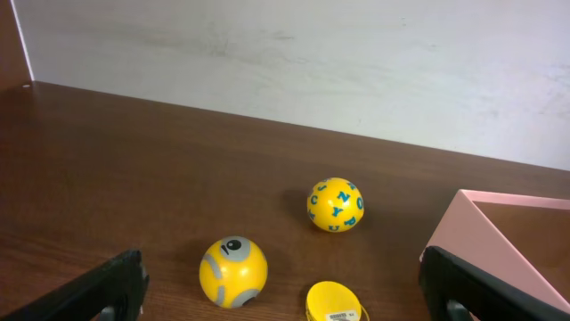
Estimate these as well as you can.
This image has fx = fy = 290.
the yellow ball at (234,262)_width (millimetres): 56
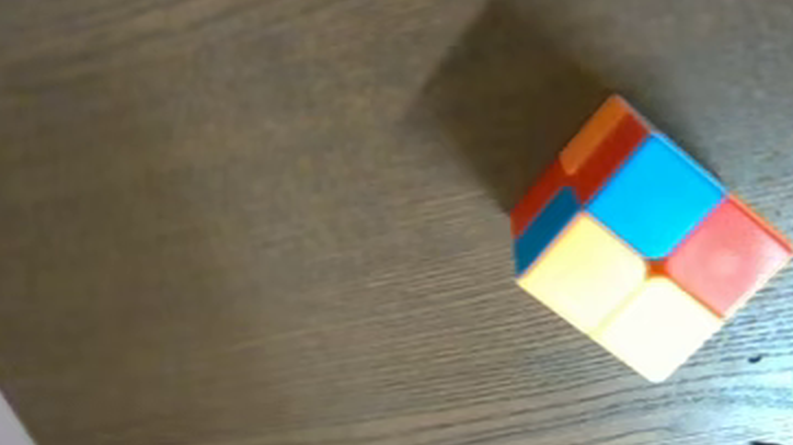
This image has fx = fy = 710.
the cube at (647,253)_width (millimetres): 62
